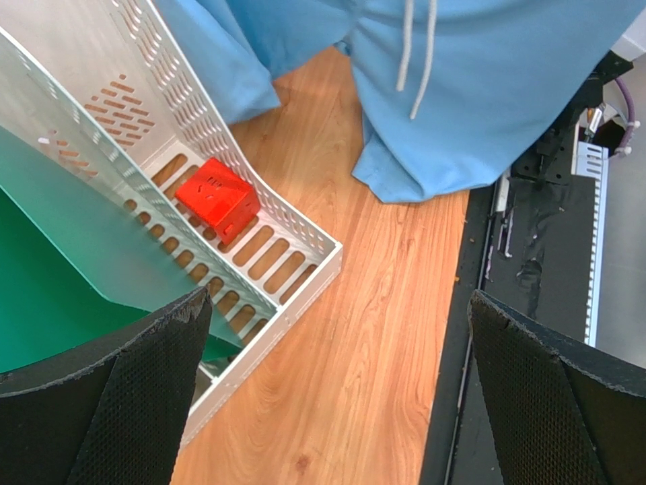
1. I'd like to know the distance between the spot at (509, 400) and the file rack near (157, 151). In m, please. Return JSON.
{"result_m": 0.502}
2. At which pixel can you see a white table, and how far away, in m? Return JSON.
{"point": null, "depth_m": null}
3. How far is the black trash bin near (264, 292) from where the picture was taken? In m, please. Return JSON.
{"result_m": null}
